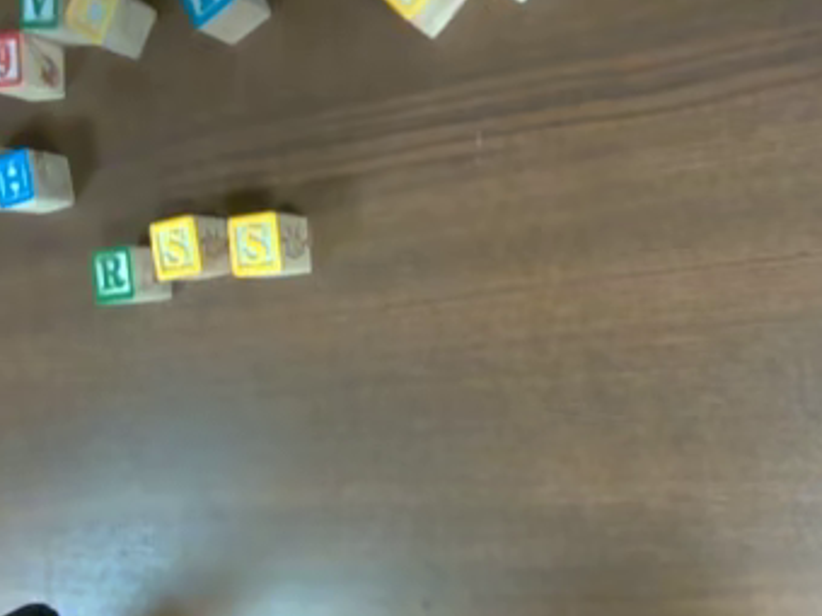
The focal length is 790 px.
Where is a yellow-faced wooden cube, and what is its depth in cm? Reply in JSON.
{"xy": [267, 235], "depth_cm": 40.4}
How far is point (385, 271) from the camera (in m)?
0.415
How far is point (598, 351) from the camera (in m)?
0.378
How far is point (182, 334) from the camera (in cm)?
46.8
